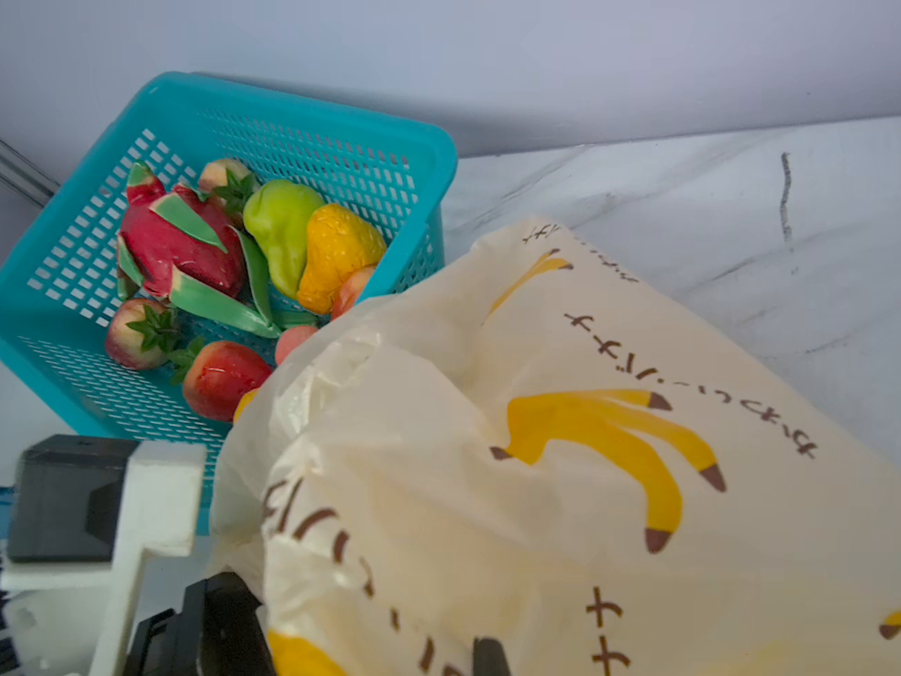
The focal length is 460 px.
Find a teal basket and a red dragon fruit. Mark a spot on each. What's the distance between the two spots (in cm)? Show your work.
Teal basket: at (375, 162), depth ≈ 32.8 cm
Red dragon fruit: at (178, 231), depth ≈ 36.5 cm
Gap in the image plane ≈ 16.6 cm
Depth gap = 36.5 - 32.8 = 3.7 cm
Straight-line distance = √(gap in the image plane² + depth gap²) = √(16.6² + 3.7²) = 17.0 cm
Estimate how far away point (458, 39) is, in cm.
34.8
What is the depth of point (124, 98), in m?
0.470
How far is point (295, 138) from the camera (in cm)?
36.2
